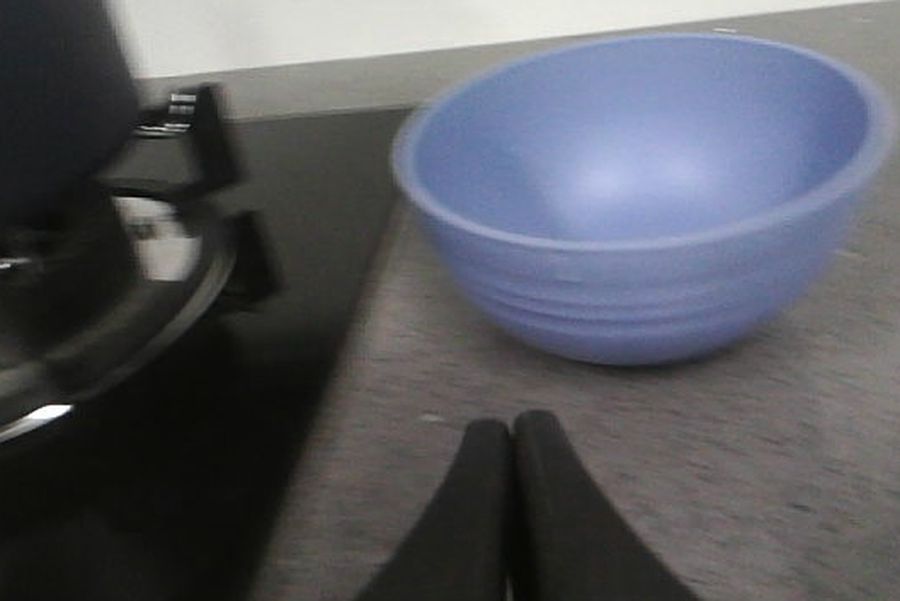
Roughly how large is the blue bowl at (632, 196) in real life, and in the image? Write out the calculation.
Actual size: about 12.4 cm
Edge pixels: (410, 199), (860, 199)
Size in pixels = 860 - 410 = 450 px
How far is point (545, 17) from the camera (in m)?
0.563
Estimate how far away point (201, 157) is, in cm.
37.1
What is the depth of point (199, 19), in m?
0.555
